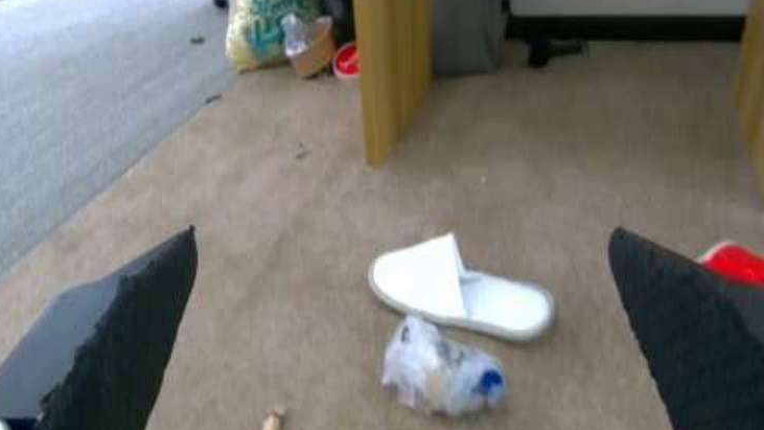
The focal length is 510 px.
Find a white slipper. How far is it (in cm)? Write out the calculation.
Pixel: (423, 279)
Endpoints: (377, 257), (553, 312)
Size in pixels = sqrt((553 - 377)^2 + (312 - 257)^2) = 184 px
Actual size: about 26.0 cm
Depth = focal length * actual size / size in pixels = 510 * 26.0 / 184 = 72.1 cm
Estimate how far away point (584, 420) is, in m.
0.577
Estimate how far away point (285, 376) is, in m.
0.678
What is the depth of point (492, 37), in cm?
126.8
